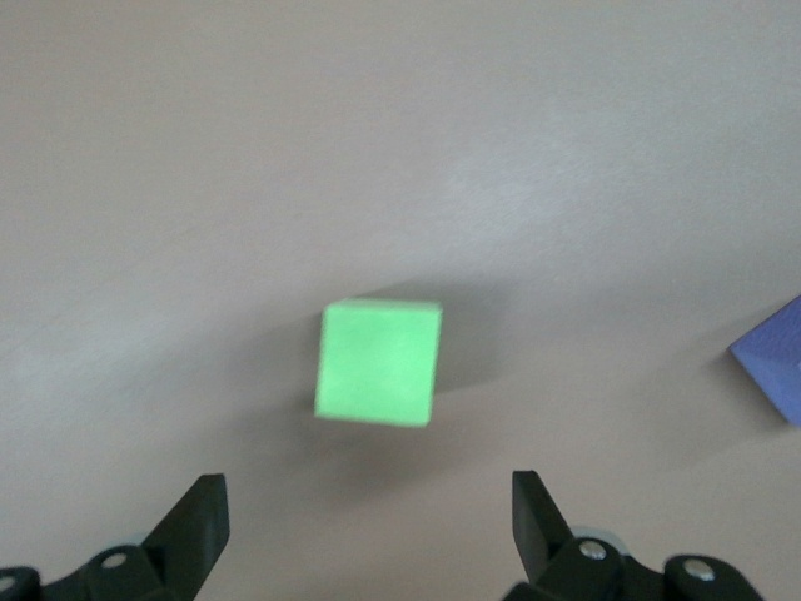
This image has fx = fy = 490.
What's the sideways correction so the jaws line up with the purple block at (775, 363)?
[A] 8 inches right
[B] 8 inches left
A
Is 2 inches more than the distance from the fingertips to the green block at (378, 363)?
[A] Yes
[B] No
B
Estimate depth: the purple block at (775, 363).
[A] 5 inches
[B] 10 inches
B
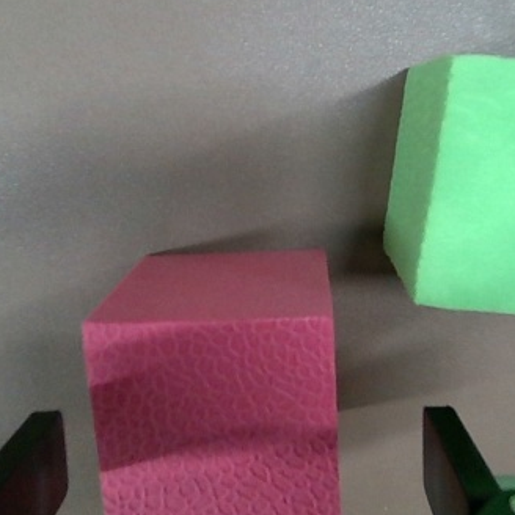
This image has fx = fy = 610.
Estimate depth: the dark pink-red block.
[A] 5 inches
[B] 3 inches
A
